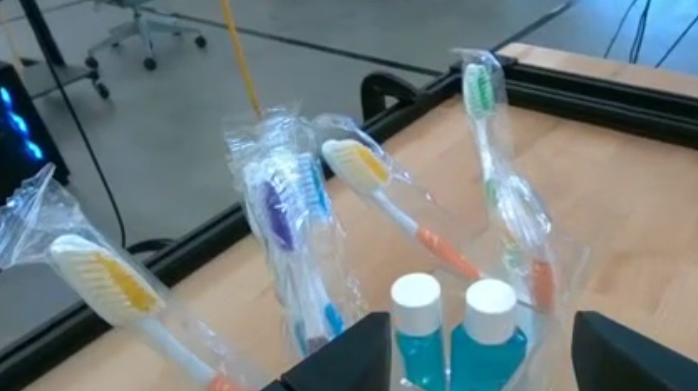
Does the white cap @ (415, 288) fit in 10 mm of space side to side? Reply YES or NO. NO
Need depth of the white cap @ (415, 288) from the camera. Measure in mm. The white cap @ (415, 288) sits about 243 mm away.
